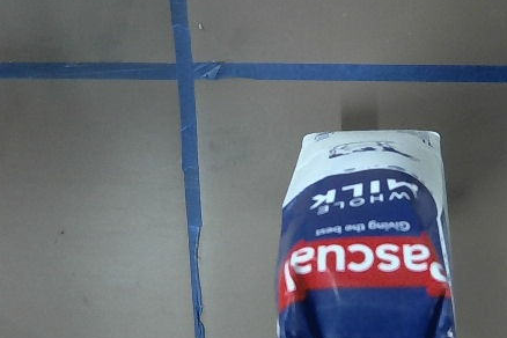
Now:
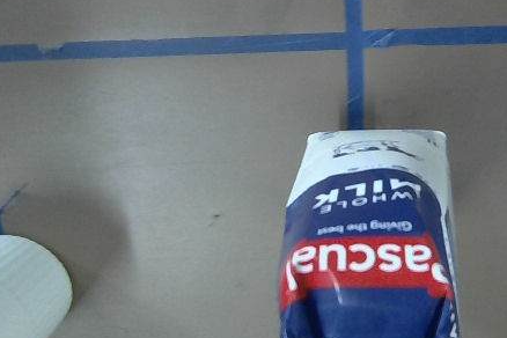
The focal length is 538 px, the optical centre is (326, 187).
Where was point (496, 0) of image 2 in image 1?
[317, 39]
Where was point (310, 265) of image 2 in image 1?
moved
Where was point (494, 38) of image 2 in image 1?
[318, 75]
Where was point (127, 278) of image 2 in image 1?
out of view
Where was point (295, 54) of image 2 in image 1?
[129, 82]
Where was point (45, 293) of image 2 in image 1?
out of view
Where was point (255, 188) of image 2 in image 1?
[98, 207]
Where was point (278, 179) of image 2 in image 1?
[119, 200]
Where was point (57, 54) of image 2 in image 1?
out of view
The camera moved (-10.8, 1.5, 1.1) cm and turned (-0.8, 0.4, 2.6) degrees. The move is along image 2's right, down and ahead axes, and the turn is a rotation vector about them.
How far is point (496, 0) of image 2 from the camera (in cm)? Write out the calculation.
Same point in image 1: (317, 39)
Lens distortion: small
Without the rotation = (317, 39) rotated by (0.8, -0.4, -2.6) degrees = (306, 32)
Parallax in x = 306 - 496 = -190 px
Pixels from centre = 306 - 326 = -20 px
Depth = (focal length * move right - pixels from centre * move ahead) / parallax = (538 * (-10.8) - (-20) * 1.1) / (-190) = (-5810.4 - (-22)) / (-190) = -5788.4 / (-190) = 30.5 cm
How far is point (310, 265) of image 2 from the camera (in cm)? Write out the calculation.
Same point in image 1: it moved, so can't triangulate
Depth: about 14.7 cm
